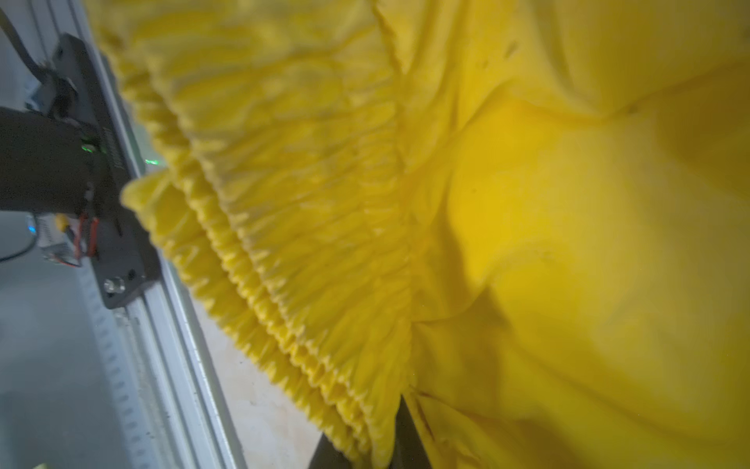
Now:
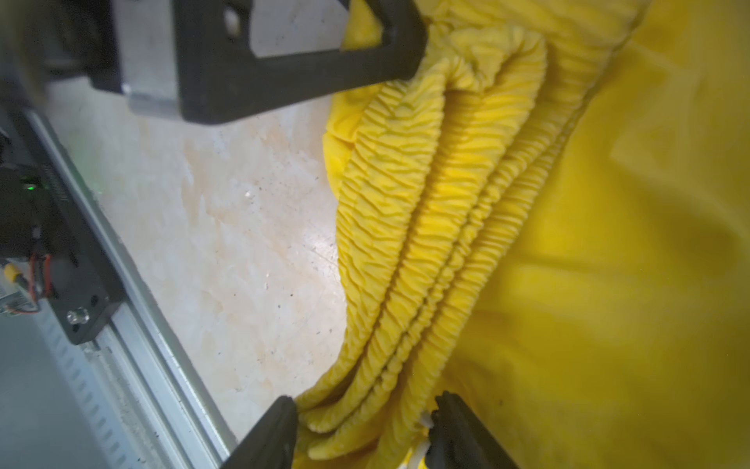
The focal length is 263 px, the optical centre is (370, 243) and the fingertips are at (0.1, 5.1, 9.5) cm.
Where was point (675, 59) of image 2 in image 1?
out of view
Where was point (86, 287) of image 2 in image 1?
[126, 259]
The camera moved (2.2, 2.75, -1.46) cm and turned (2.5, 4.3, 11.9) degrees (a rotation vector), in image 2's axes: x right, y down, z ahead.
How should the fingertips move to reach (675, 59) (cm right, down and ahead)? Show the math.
Match in image 1: out of view, so can't triangulate
Estimated depth ≈ 8.1 cm
Right of the camera ≈ 9.4 cm
Down from the camera ≈ -5.3 cm
Offset = (right, down, depth) − fingertips = (9.4, -5.3, 8.1) − (0.1, 5.1, 9.5) = (9.3, -10.4, -1.4) cm
Between the fingers? no
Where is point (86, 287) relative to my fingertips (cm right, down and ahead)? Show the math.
Match in image 1: (126, 259)
Lens distortion: small
Corrected for the turn = (126, 259) rotated by (-2.5, -4.3, -11.9) degrees = (95, 329)
Disparity in y = 329 − 287 = 42 px
Pixels from centre = 329 − 243 = 86 px
Depth = (focal length × move down − pixels from centre × move ahead) / disparity = (263 × 2.75 − 86 × (-1.46)) / 42 = (723.25 − (-125.56)) / 42 = 848.81 / 42 = 20.2 cm
Right of the camera ≈ -22.0 cm
Down from the camera ≈ 3.1 cm
Offset = (right, down, depth) − fingertips = (-22.0, 3.1, 20.2) − (0.1, 5.1, 9.5) = (-22.1, -2.0, 10.7) cm
Between the fingers? no
